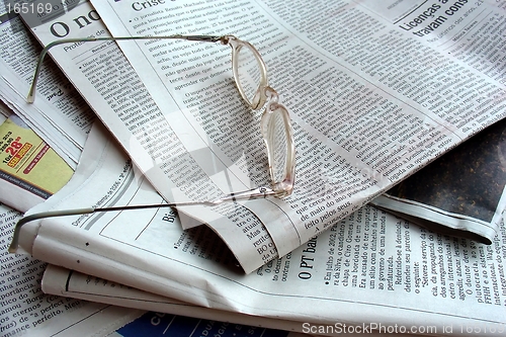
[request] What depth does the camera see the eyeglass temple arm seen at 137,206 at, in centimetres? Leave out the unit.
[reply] 29.3
